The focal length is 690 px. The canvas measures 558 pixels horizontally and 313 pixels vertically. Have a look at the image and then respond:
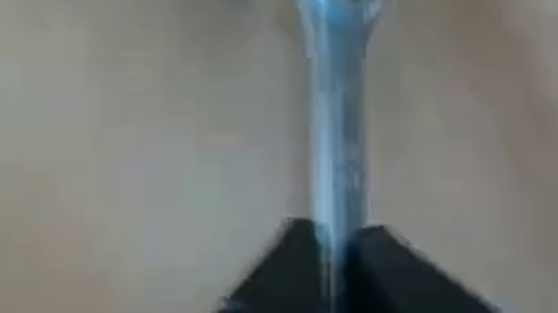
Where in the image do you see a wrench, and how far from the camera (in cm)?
[329,103], 11.4 cm

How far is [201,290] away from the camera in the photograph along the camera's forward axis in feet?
0.338

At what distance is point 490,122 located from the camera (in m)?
0.116

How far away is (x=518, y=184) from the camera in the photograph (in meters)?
0.113

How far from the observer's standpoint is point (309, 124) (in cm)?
11.3

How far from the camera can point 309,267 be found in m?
0.086

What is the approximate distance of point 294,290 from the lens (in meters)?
0.079

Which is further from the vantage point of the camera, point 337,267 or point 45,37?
point 45,37

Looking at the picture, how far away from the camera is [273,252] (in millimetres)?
91

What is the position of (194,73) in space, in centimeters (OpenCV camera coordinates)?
(-1.4, -1.4, 11.3)

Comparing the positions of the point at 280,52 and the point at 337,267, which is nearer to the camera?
the point at 337,267

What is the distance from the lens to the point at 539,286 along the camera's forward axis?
0.109 meters

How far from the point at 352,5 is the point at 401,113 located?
21mm

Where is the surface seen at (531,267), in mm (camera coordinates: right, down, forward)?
(40, 17, 110)

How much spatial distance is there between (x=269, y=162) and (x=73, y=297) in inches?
1.41

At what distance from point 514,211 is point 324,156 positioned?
0.032 metres

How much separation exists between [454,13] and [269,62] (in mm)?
35
